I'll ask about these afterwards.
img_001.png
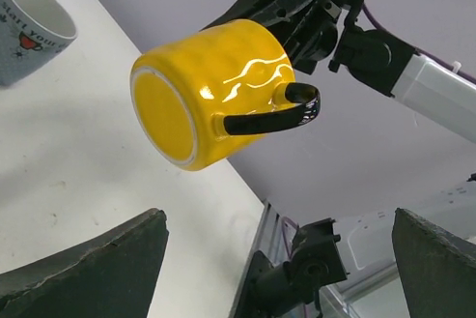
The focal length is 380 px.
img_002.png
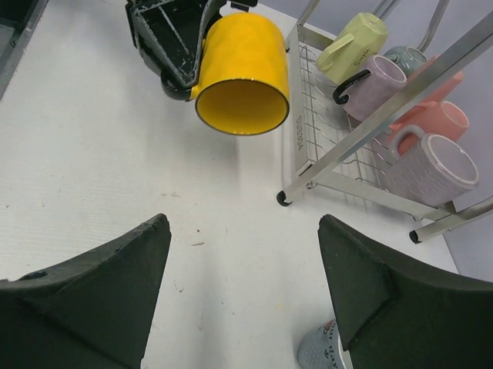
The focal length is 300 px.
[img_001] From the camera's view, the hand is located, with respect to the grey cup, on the right.
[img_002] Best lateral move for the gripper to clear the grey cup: left.
